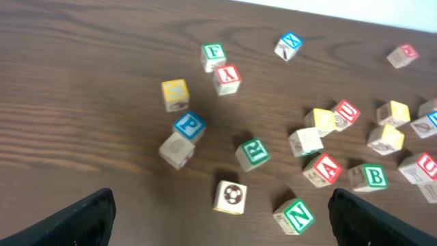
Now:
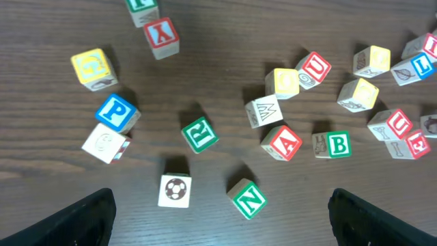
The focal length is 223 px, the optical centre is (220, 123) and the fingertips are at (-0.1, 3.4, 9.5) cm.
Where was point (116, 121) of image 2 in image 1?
[188, 132]
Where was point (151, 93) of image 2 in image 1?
[213, 120]
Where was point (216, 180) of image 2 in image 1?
[263, 198]
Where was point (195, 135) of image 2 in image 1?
[251, 151]
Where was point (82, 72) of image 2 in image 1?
[168, 93]
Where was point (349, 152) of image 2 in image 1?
[386, 185]
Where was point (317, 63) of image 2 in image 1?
[348, 108]
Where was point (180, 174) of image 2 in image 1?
[236, 183]
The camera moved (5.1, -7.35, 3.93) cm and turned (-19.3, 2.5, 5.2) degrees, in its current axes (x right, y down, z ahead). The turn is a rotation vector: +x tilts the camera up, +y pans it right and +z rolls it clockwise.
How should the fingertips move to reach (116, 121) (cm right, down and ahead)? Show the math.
Same point in image 1: (188, 132)
Lens distortion: small
With the camera's turn undone = (188, 132) rotated by (19.3, -2.5, -5.2) degrees = (174, 58)
Shift in y = 58 - 121 = -63 px
Pixels from centre = 58 - 123 = -65 px
Depth = (focal length * move down - pixels from centre * move ahead) / shift = (223 * (-7.35) - (-65) * 3.93) / (-63) = (-1639.05 - (-255.45)) / (-63) = -1383.6 / (-63) = 22.0 cm
Right of the camera = (x - centre x) * depth / focal length = (116 - 220) * 22.0 / 223 = -10.3 cm
Down from the camera = (y - centre y) * depth / focal length = (121 - 123) * 22.0 / 223 = -0.2 cm
Offset = (right, down, depth) - fingertips = (-10.3, -0.2, 22.0) - (-0.1, 3.4, 9.5) = (-10.2, -3.6, 12.5) cm
Between the fingers? no
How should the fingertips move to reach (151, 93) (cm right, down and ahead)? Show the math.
Same point in image 1: (213, 120)
Lens distortion: small
With the camera's turn undone = (213, 120) rotated by (19.3, -2.5, -5.2) degrees = (199, 43)
Shift in y = 43 - 93 = -50 px
Pixels from centre = 43 - 123 = -80 px
Depth = (focal length * move down - pixels from centre * move ahead) / shift = (223 * (-7.35) - (-80) * 3.93) / (-50) = (-1639.05 - (-314.4)) / (-50) = -1324.65 / (-50) = 26.5 cm
Right of the camera = (x - centre x) * depth / focal length = (151 - 220) * 26.5 / 223 = -8.2 cm
Down from the camera = (y - centre y) * depth / focal length = (93 - 123) * 26.5 / 223 = -3.6 cm
Offset = (right, down, depth) - fingertips = (-8.2, -3.6, 26.5) - (-0.1, 3.4, 9.5) = (-8.1, -7.0, 17.0) cm
Between the fingers? no
